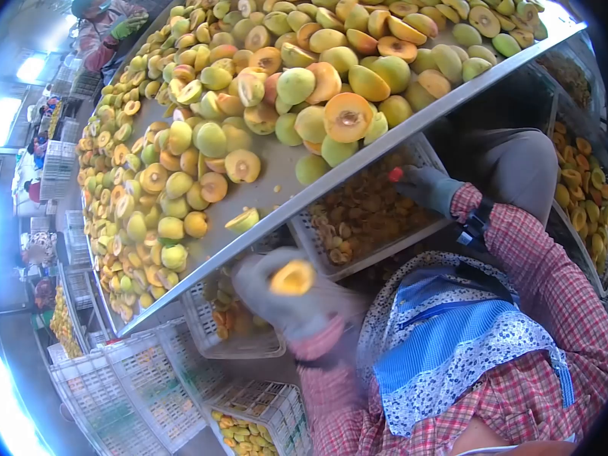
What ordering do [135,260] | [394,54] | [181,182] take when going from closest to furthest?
[394,54]
[181,182]
[135,260]

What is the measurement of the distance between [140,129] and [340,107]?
700mm

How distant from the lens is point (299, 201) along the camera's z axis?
1.052ft

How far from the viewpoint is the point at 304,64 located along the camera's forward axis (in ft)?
1.032

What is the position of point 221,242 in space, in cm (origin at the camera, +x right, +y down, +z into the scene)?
(-17.5, 3.0, 47.7)

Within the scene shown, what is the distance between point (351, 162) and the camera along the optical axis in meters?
0.295

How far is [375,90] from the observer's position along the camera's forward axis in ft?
0.906

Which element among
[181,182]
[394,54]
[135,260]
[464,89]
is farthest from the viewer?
[135,260]

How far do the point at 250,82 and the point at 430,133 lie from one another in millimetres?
458

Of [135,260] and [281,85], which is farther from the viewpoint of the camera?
[135,260]

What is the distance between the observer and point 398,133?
267 millimetres

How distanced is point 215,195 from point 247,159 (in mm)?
98

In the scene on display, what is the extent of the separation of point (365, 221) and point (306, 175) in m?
0.279

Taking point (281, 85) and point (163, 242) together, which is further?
point (163, 242)

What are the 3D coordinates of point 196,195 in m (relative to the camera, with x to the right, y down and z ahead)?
(-0.212, -0.064, 0.425)

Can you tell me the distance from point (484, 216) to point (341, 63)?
314 mm

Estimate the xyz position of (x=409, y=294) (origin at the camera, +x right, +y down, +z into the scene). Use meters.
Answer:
(0.176, 0.109, 0.350)

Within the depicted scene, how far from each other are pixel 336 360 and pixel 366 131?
0.330 m

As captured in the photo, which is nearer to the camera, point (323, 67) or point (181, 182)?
point (323, 67)

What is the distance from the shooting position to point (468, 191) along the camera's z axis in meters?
0.289

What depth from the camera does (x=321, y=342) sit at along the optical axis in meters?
0.296

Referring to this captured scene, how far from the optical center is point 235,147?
365mm

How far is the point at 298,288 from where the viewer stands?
0.996 feet
